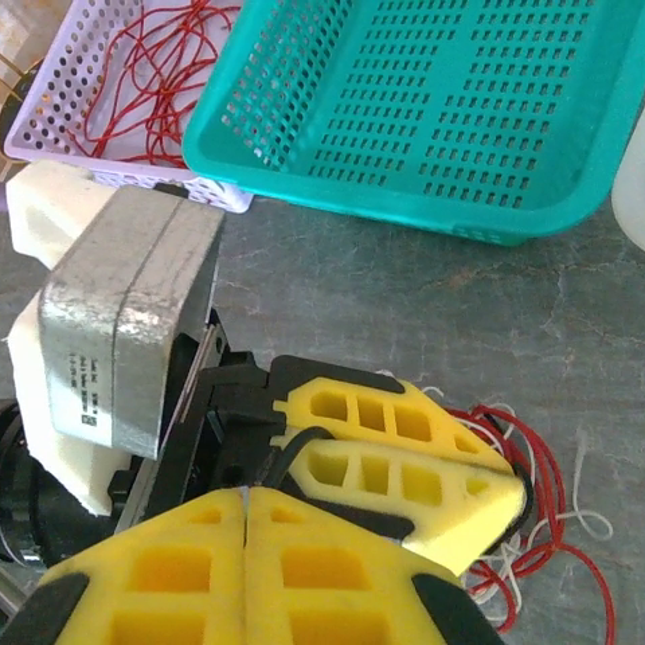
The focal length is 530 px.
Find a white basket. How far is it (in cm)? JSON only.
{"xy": [59, 94], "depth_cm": 54.1}
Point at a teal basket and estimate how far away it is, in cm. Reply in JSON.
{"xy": [475, 120], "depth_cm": 39.0}
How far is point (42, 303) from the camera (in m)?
0.09
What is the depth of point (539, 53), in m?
0.38
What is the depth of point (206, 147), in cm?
37.2
